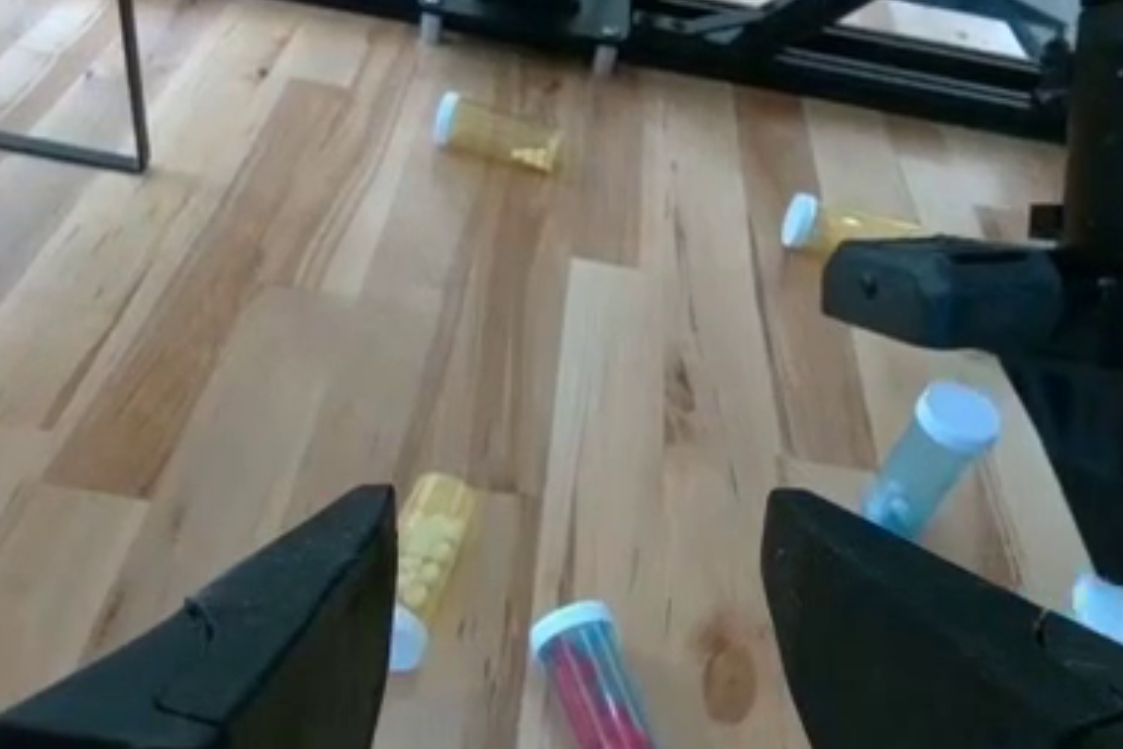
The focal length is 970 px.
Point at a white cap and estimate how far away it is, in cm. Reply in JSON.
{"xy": [958, 414], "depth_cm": 31.6}
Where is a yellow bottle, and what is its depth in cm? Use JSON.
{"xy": [441, 503], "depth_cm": 33.4}
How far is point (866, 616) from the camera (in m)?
0.083
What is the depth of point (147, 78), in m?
0.498
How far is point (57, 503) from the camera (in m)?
0.314
